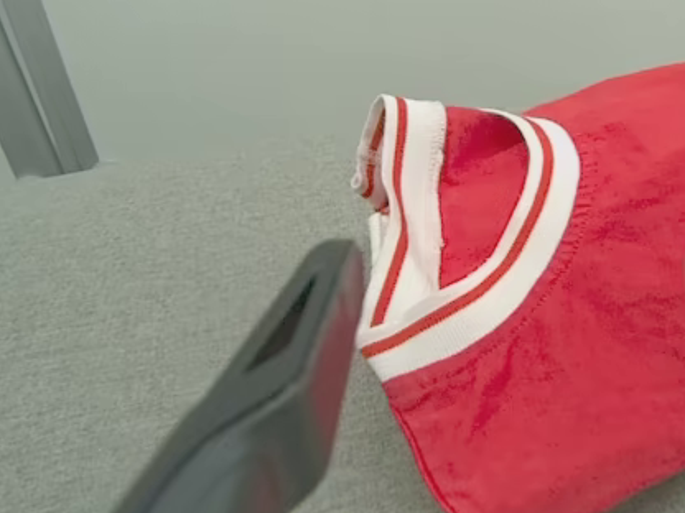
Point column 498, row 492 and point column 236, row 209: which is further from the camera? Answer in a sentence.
Of point column 498, row 492 and point column 236, row 209, the camera is farther from point column 236, row 209.

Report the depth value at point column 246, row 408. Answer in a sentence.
The distance from the camera to point column 246, row 408 comes out to 3.3 inches.

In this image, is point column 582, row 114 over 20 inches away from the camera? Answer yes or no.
No.

